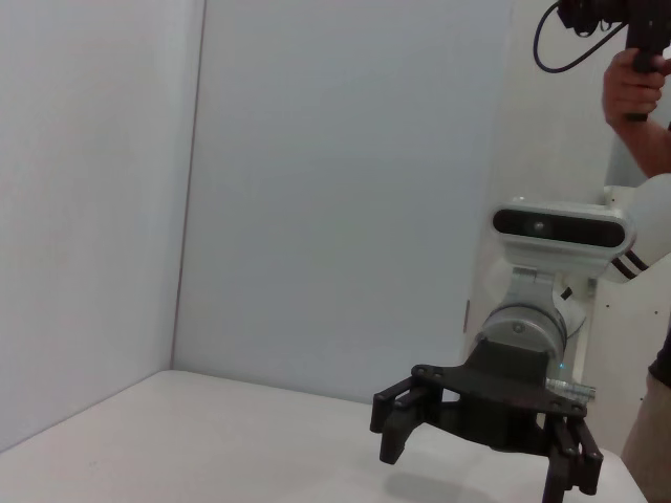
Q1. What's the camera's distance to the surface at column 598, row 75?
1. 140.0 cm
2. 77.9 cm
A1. 1

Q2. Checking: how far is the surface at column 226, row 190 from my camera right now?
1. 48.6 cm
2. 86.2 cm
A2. 2

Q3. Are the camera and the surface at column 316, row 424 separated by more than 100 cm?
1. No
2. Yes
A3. 1

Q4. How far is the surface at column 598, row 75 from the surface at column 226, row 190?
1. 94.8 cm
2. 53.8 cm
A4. 1

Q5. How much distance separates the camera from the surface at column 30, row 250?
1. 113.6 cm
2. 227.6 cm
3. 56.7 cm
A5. 3

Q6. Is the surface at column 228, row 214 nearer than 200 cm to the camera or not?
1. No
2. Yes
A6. 2

